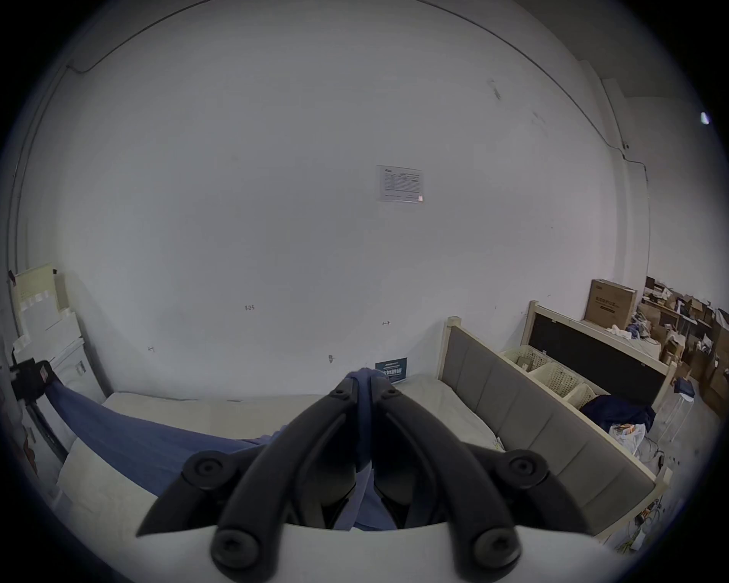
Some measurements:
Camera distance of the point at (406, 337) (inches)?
42.1 inches
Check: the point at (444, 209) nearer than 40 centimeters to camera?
No
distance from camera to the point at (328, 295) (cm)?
92.0 centimeters
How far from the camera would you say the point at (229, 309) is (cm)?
82.0 centimeters
